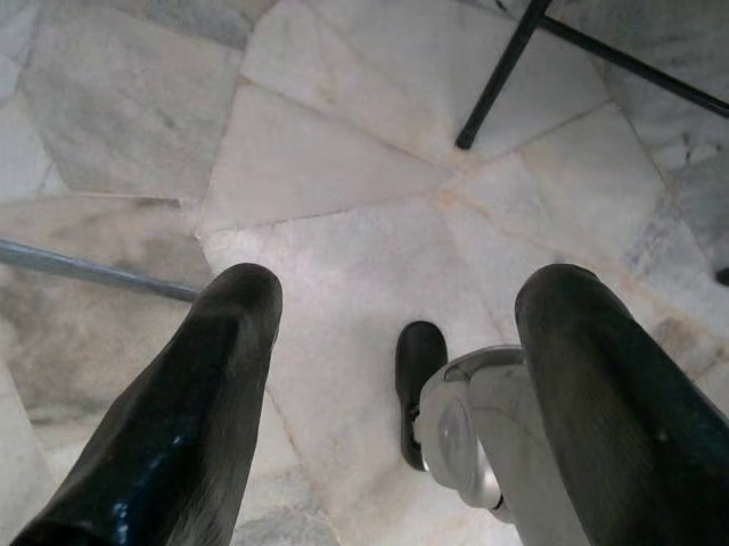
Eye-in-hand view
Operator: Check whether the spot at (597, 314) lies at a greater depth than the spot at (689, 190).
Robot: No
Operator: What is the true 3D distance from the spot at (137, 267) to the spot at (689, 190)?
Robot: Around 30.0 inches
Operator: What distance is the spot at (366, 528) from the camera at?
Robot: Around 23.0 inches
